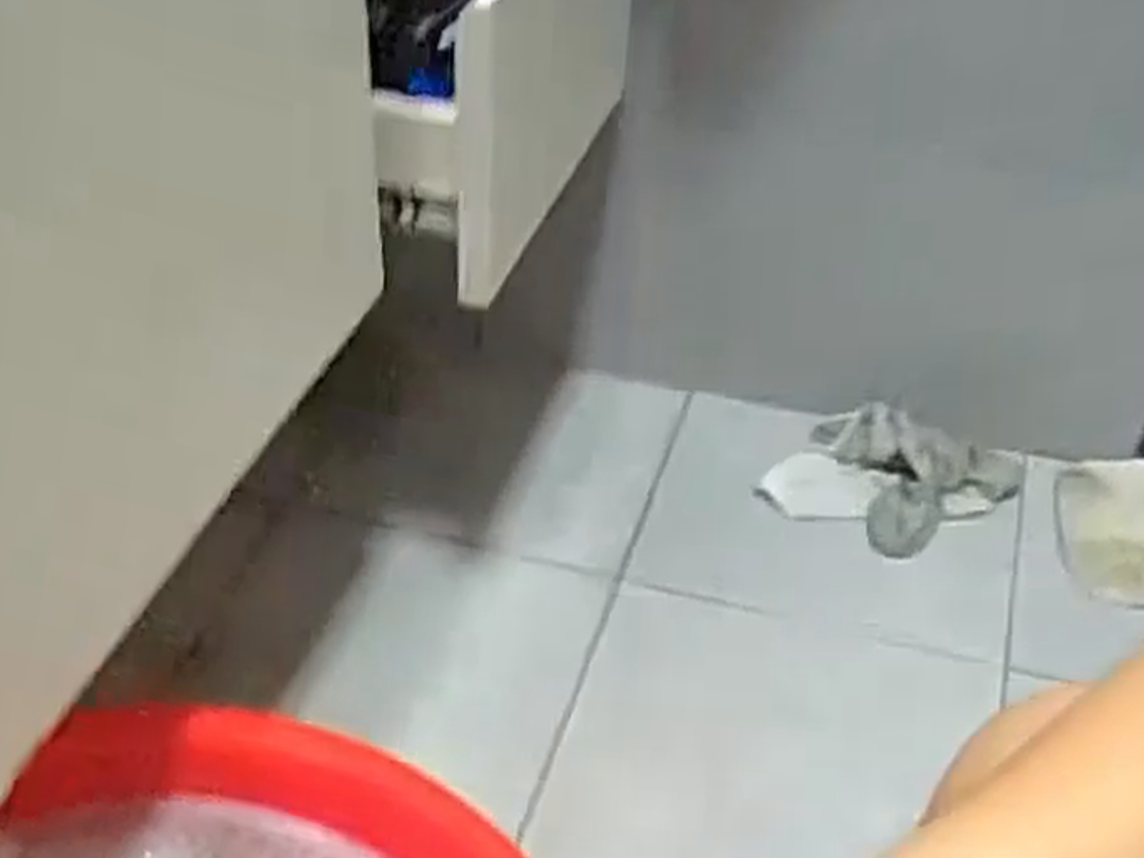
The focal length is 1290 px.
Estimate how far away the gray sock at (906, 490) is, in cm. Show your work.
Endpoints: (758, 492), (1022, 465)
True size: about 22.2 cm
Apparent size = sqrt((1022 - 758)^2 + (492 - 465)^2) = 265 px
Distance = focal length * true size / apparent size = 1290 * 22.2 / 265 = 108.1 cm
